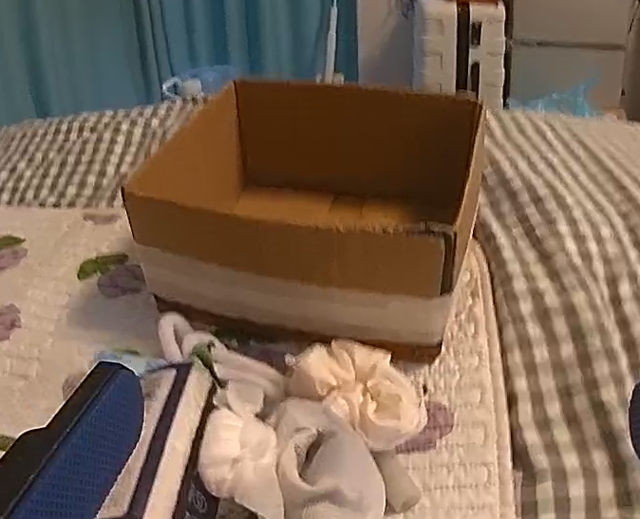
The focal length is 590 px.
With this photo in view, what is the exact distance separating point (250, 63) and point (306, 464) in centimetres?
220.1

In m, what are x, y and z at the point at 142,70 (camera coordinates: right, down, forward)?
(-0.758, -0.769, 2.287)

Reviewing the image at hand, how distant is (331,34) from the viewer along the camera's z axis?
205.3 cm

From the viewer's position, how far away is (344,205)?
0.517 meters

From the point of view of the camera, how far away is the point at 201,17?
2177 millimetres

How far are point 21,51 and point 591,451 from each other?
1782 millimetres

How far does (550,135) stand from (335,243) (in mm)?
388

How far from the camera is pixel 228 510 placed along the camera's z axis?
27.8 cm

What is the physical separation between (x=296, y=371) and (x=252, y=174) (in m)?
0.257

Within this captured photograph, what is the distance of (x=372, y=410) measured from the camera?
311mm

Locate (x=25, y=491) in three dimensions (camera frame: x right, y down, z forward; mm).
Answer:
(-44, 35, 74)

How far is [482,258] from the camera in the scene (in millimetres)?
462

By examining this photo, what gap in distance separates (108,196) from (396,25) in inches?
69.66

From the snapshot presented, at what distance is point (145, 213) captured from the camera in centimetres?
36.2

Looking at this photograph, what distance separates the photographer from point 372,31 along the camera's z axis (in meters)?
2.092

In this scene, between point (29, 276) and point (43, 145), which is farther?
point (43, 145)

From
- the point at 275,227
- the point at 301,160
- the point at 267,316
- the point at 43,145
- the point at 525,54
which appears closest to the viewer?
the point at 275,227

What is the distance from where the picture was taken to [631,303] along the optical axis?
1.245 feet

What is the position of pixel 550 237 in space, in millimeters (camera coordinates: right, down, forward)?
(178, -15, 430)

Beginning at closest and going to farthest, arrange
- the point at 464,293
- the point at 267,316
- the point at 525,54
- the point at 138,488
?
the point at 138,488, the point at 267,316, the point at 464,293, the point at 525,54

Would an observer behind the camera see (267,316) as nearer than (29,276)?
Yes

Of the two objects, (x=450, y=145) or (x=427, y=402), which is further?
(x=450, y=145)

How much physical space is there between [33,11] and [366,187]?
5.095 feet
